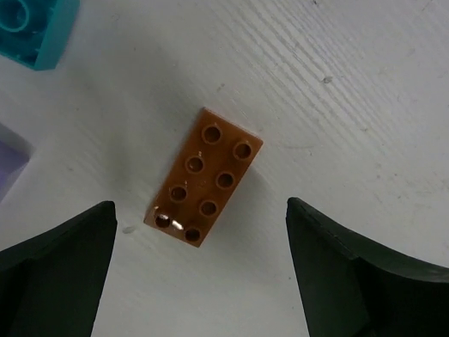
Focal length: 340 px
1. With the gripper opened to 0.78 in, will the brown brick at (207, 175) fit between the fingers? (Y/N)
N
